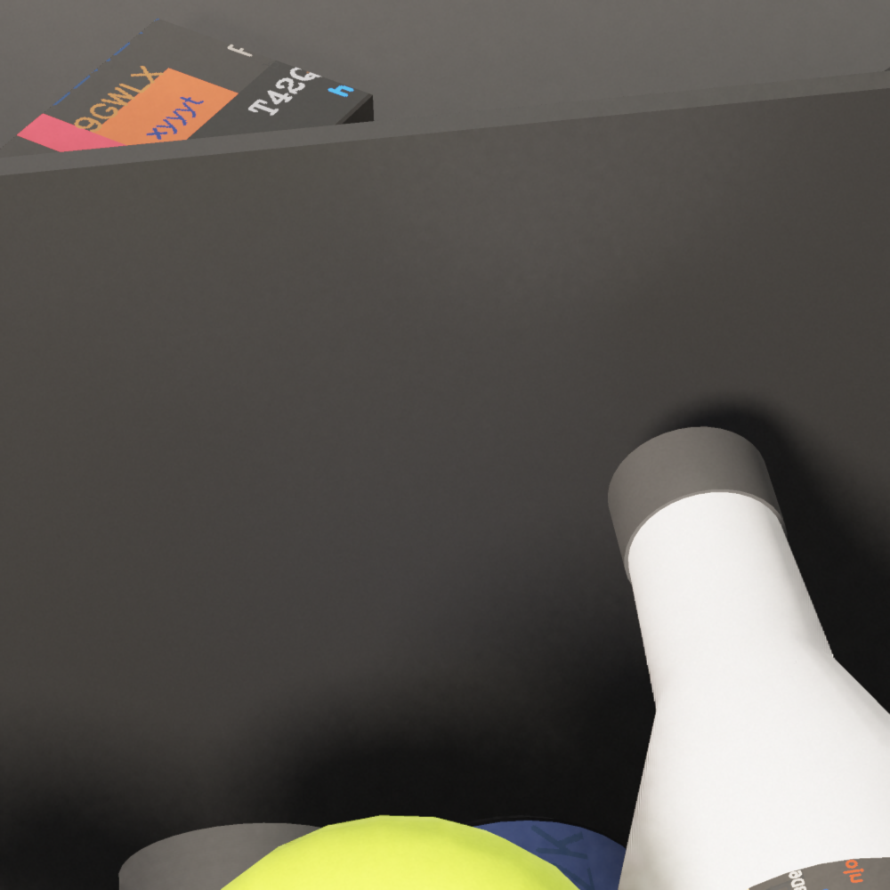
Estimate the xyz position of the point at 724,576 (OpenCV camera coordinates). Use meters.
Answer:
(0.048, 0.023, 0.505)

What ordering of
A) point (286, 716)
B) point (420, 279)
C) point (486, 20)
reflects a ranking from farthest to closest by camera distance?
1. point (486, 20)
2. point (286, 716)
3. point (420, 279)

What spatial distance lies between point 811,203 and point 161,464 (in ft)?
0.43

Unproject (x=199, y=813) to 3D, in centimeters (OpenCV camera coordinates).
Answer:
(-5.2, 7.8, 62.4)

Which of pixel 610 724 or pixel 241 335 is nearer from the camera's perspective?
pixel 241 335

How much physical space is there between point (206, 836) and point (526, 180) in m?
0.13

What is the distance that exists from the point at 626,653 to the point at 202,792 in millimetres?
94

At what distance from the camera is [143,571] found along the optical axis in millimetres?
574

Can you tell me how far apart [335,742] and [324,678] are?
0.02m

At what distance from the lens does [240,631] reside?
1.931 feet

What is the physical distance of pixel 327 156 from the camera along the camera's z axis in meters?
0.51

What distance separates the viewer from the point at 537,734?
0.62 metres

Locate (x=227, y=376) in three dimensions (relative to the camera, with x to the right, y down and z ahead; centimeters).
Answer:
(-4.0, -1.3, 54.3)

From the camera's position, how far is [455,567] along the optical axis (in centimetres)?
58.5

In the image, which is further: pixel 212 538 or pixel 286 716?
pixel 286 716

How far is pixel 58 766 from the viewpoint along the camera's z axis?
1.994 ft

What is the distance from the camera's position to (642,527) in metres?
0.53

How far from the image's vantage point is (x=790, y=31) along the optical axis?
0.92 m

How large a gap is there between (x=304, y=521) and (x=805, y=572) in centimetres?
10.5

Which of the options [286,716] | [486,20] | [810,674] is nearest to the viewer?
[810,674]

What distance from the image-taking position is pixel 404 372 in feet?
1.80

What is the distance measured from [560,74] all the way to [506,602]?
34.2 cm
